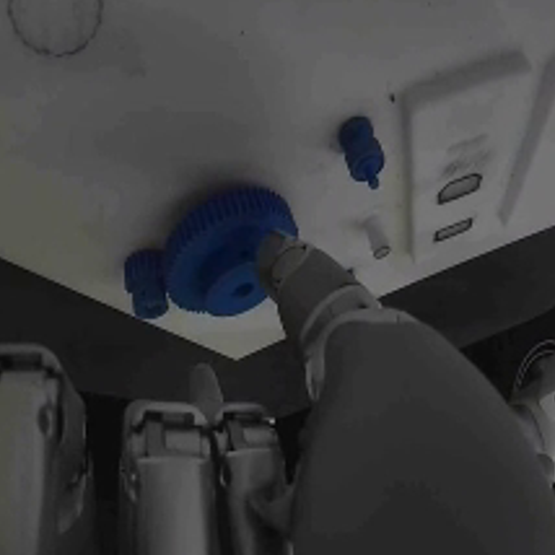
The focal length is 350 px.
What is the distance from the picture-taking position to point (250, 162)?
0.13 m

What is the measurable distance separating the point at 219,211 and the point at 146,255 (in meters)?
0.04

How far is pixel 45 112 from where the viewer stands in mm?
86

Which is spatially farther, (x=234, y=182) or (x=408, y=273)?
(x=408, y=273)

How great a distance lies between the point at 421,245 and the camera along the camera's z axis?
0.20 meters

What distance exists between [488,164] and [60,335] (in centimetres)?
23.7

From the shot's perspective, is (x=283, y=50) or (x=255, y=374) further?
(x=255, y=374)

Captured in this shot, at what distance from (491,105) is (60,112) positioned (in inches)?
5.71

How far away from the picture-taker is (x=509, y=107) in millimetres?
120

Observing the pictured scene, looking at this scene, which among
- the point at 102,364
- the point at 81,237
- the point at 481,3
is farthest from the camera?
the point at 102,364

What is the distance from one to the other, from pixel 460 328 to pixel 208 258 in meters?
0.40

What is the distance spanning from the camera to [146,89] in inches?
3.71

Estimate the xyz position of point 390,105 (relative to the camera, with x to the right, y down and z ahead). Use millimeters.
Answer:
(40, -51, 120)

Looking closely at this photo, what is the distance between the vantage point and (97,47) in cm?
8.0

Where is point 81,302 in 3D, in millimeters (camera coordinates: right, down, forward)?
(-100, 7, 165)

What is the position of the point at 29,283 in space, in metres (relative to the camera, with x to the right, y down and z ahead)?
(-0.114, -0.003, 0.140)

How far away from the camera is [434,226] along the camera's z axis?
7.19 inches

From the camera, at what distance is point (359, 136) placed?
12.1 cm

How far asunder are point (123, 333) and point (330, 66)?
0.17 metres

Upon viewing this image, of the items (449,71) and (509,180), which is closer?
(449,71)

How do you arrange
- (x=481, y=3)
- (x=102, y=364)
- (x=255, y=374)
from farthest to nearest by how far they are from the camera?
(x=255, y=374) > (x=102, y=364) > (x=481, y=3)

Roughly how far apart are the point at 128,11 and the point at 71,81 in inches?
0.87

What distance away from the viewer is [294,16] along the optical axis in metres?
0.09
